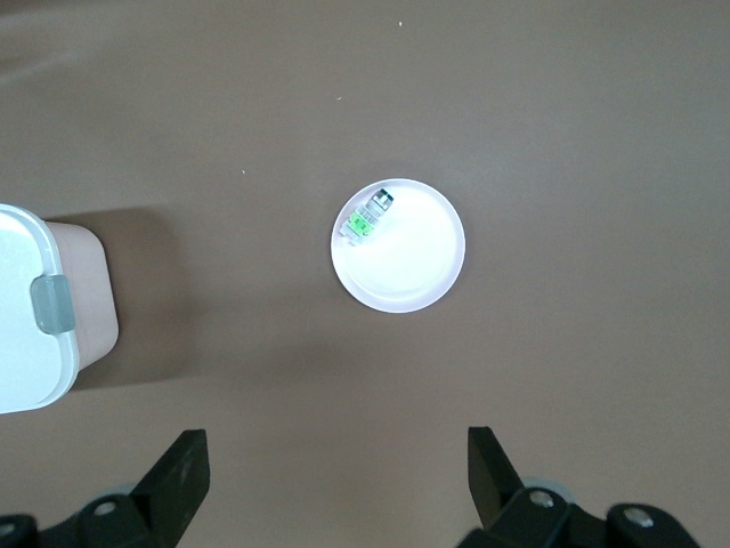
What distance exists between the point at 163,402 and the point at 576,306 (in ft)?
2.038

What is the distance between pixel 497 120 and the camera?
599 millimetres

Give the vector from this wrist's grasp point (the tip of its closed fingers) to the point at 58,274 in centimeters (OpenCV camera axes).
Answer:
(-33.6, -6.1, 32.8)

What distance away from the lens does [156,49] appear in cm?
60.2

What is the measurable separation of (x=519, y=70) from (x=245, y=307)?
502 mm

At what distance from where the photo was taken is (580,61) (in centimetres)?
58.8

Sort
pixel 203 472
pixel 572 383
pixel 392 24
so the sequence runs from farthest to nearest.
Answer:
pixel 572 383 → pixel 392 24 → pixel 203 472

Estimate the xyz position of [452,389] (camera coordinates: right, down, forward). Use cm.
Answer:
(12.3, 16.6, 64.3)

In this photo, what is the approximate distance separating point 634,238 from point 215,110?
610mm

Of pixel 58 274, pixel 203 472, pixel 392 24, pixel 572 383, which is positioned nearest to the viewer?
pixel 203 472

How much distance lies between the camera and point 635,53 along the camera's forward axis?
58.5 cm

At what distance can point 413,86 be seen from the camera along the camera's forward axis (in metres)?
0.598

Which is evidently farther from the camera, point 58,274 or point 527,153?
point 527,153

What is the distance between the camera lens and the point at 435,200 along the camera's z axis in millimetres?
605

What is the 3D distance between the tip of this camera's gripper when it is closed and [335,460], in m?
0.543

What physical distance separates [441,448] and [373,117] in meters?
0.486

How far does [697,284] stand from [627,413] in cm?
20.8

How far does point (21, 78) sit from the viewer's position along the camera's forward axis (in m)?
0.611

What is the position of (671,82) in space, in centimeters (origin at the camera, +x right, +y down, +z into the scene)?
(40.8, -25.9, 58.7)

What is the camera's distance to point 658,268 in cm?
61.5

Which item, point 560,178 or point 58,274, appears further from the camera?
point 560,178

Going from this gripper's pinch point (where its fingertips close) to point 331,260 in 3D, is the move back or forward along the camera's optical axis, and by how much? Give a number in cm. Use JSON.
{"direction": "forward", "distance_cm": 46.4}

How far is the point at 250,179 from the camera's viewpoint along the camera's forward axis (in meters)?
0.618

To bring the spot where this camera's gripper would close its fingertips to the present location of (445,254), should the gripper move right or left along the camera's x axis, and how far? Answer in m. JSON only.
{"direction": "right", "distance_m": 0.119}

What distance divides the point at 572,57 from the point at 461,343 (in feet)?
1.366

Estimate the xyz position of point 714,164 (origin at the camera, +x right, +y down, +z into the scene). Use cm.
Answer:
(47.3, -15.1, 59.7)
